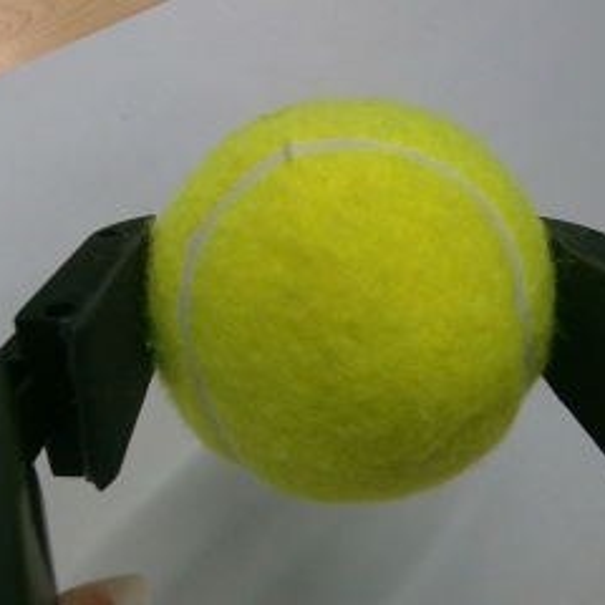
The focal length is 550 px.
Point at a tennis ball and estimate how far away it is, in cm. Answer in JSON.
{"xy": [349, 270], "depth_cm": 7.8}
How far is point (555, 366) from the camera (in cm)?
10.1
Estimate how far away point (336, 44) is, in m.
0.264
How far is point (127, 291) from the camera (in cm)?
9.0
